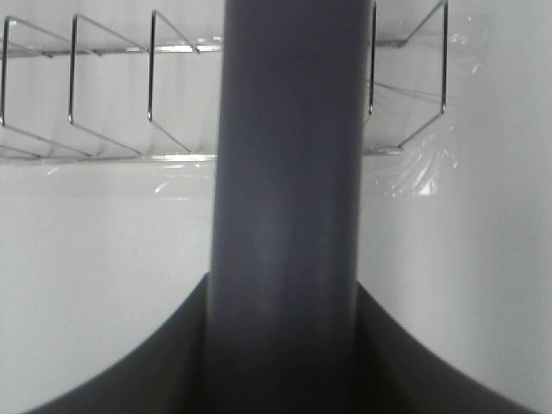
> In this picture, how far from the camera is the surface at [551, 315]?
The surface at [551, 315] sits about 31.0 centimetres away.
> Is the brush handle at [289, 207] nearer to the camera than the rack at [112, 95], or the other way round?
The brush handle is the nearer one.
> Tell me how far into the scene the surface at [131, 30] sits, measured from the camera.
Roughly 31.8 centimetres from the viewpoint.
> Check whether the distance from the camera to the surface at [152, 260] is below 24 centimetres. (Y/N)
N
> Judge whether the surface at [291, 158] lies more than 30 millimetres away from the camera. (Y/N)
Y
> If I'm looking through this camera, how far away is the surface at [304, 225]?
I'd say 7.9 centimetres.
